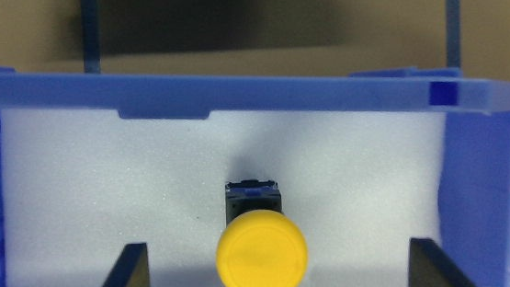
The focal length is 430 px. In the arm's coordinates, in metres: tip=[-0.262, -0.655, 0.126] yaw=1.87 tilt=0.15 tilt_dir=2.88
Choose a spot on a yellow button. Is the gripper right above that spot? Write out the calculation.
Yellow button: at (262, 252)
Where the gripper would land: (266, 225)
Offset right in the picture: about -0.003 m
Offset up in the picture: about -0.012 m
Picture right, in the arm's axes = (cos(yaw), sin(yaw)) = (cos(1.87), sin(1.87)) = (-0.295, 0.956)
Picture up, in the arm's axes = (-sin(yaw), cos(yaw)) = (-0.956, -0.295)
Move = offset right * picture right + offset up * picture up = -0.003 * (-0.295, 0.956) + (-0.012) * (-0.956, -0.295) = (0.012, 0.001) m
Target = tip + move = (-0.262, -0.655) + (0.012, 0.001) = (-0.250, -0.654) m
Length of the move = sqrt(0.012^2 + 0.001^2) = 0.012 m
Lined up (within 0.02 m)? 0.012 < 0.02, so yes
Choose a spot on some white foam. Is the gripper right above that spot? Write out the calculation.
White foam: at (98, 182)
Where the gripper would land: (266, 225)
Offset right in the picture: about -0.093 m
Offset up in the picture: about 0.011 m
Picture right, in the arm's axes = (cos(yaw), sin(yaw)) = (cos(1.87), sin(1.87)) = (-0.295, 0.956)
Picture up, in the arm's axes = (-sin(yaw), cos(yaw)) = (-0.956, -0.295)
Move = offset right * picture right + offset up * picture up = -0.093 * (-0.295, 0.956) + 0.011 * (-0.956, -0.295) = (0.017, -0.092) m
Target = tip + move = (-0.262, -0.655) + (0.017, -0.092) = (-0.245, -0.747) m
Length of the move = sqrt(0.017^2 + (-0.092)^2) = 0.094 m
Lined up (within 0.02 m)? 0.094 >= 0.02, so no
